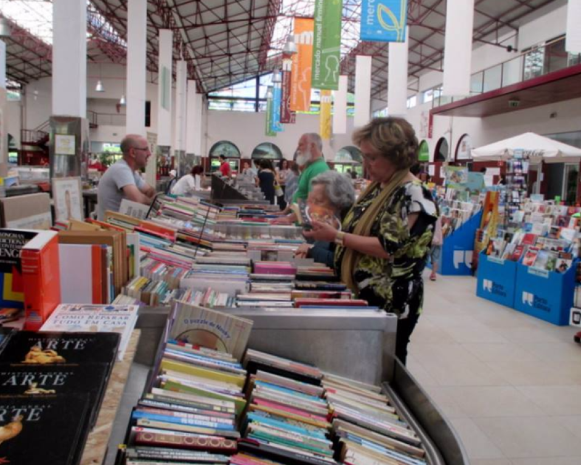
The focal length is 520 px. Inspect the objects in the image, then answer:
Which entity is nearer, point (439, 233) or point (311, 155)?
point (311, 155)

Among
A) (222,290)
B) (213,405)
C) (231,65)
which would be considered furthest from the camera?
(231,65)

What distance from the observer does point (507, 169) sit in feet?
27.2

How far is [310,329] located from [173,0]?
15320 mm

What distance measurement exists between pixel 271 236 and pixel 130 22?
8.04 metres

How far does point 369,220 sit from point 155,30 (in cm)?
1903

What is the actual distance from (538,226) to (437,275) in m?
2.19

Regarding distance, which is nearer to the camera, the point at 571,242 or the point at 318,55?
the point at 571,242

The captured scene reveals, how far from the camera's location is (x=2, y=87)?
3004mm

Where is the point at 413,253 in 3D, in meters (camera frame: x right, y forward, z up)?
(0.49, 2.04, -0.08)

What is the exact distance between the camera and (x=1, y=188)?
3.02m

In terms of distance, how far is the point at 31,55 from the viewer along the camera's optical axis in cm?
2325

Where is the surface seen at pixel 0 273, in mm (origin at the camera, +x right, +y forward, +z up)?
(-821, 1462, -117)

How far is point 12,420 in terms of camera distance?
88 cm

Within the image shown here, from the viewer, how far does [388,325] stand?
1.68 metres

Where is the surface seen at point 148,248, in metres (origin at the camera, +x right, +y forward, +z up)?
(-0.65, 2.36, -0.07)

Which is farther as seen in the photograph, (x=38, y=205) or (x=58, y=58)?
(x=58, y=58)

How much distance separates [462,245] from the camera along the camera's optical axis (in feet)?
25.7

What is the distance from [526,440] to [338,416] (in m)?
2.06

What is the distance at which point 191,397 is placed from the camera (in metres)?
1.27

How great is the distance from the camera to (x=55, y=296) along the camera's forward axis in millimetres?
1442

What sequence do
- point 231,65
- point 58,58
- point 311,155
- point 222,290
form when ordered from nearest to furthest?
point 222,290 < point 311,155 < point 58,58 < point 231,65

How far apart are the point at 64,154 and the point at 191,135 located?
16942mm
